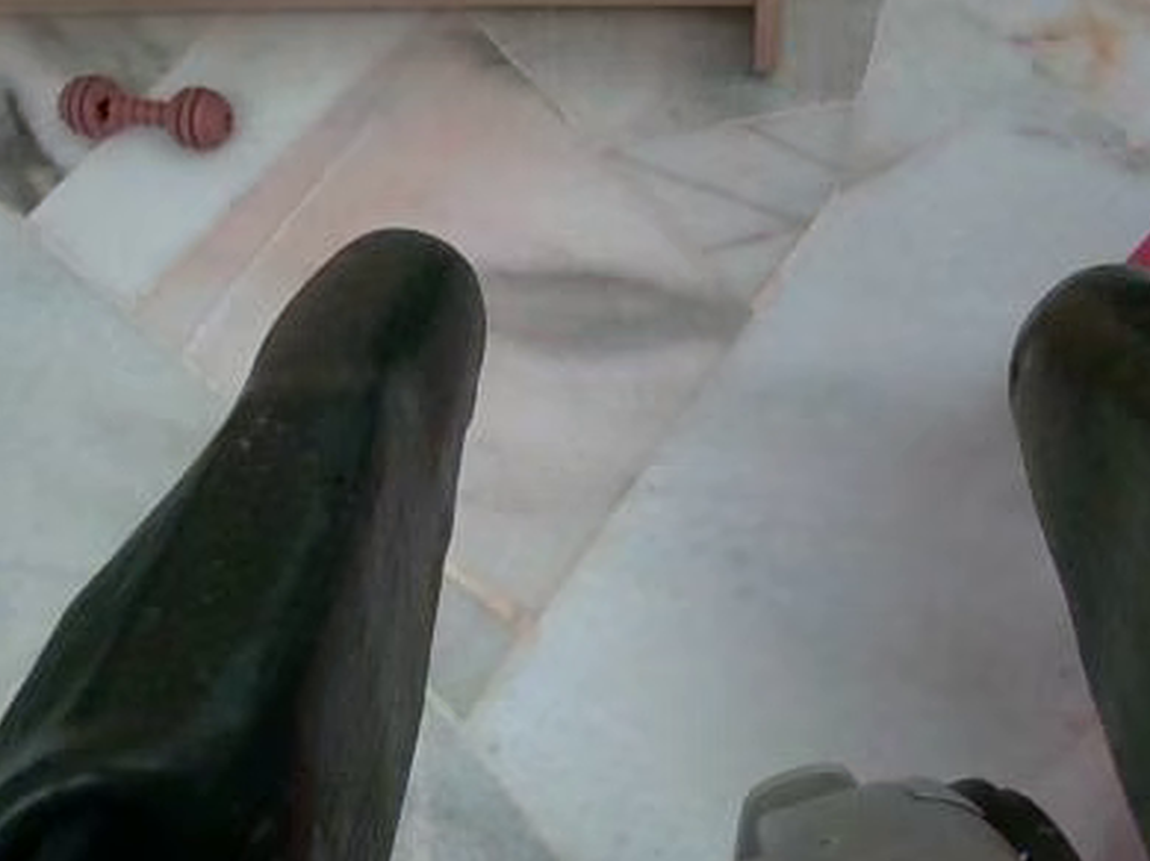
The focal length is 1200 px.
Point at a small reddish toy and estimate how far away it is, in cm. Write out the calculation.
Location: (199, 116)
Opposite edges: (59, 104), (232, 120)
Size in pixels = sqrt((232 - 59)^2 + (120 - 104)^2) = 174 px
Physical size ≈ 11.9 cm
Distance from the camera = focal length * physical size / size in pixels = 1200 * 11.9 / 174 = 82.1 cm
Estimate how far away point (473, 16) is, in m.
0.852
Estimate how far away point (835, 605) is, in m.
0.635
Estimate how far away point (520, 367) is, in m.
0.713
